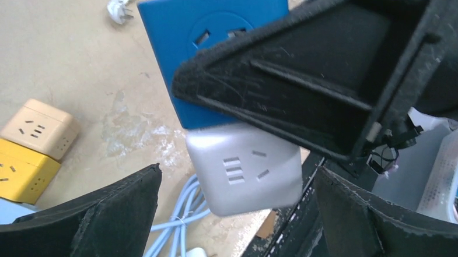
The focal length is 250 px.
Would a small leftward shift of the gripper, as seen by the wrist camera, take it toward or away from the cream socket block located at <42, 128>? Toward
Which would be the incorrect pick if the instruction was 'take the one on the right in this view', the blue cube socket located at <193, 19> or the cream socket block located at <42, 128>? The cream socket block
Suppose the blue cube socket and the cream socket block located at <42, 128> were aligned directly in front of the lens, one behind the other. Which would be hidden, the cream socket block located at <42, 128> or the blue cube socket? The cream socket block
Would the blue cube socket need a longer hook than the cream socket block located at <42, 128> to pull it in to the camera? No
